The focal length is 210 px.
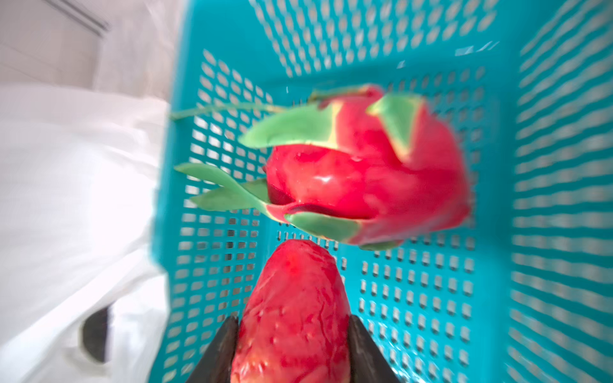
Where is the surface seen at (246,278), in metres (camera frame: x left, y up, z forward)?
(0.052, -0.073, 0.223)

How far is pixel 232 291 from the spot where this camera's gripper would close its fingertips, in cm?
13.6

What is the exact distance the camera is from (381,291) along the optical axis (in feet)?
0.59

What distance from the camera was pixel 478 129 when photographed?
16.0 cm

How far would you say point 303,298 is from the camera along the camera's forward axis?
0.08 meters

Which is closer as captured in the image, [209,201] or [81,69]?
[209,201]

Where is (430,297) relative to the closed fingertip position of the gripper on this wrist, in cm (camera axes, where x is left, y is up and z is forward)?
(-10.4, -1.8, 7.0)

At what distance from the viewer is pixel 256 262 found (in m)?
0.23

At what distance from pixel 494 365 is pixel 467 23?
21.8 cm

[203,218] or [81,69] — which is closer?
[203,218]

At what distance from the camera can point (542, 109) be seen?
0.12 meters

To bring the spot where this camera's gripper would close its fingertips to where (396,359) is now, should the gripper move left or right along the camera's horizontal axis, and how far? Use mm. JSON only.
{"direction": "right", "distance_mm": 81}

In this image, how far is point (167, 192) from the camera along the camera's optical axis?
0.16m

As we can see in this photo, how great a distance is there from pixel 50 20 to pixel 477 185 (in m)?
0.85

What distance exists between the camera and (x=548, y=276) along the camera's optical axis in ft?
0.37

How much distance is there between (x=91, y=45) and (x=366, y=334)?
0.83 m

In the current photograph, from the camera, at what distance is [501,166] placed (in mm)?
150

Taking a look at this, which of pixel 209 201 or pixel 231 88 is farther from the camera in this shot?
pixel 231 88

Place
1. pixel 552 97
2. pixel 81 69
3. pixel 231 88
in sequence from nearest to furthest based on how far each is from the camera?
pixel 552 97, pixel 231 88, pixel 81 69

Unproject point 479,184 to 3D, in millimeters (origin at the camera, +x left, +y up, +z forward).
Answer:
(-134, 13, 157)

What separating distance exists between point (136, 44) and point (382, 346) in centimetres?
63.9

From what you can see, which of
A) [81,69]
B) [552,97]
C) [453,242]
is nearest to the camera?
[552,97]

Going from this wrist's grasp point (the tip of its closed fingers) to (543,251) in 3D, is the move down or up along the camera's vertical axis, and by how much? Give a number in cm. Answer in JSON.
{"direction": "up", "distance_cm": 2.6}

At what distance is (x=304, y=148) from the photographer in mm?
110

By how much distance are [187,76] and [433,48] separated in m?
0.20

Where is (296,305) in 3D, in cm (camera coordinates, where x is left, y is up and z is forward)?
(0.0, -3.3, 7.4)

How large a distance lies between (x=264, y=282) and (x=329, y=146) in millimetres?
62
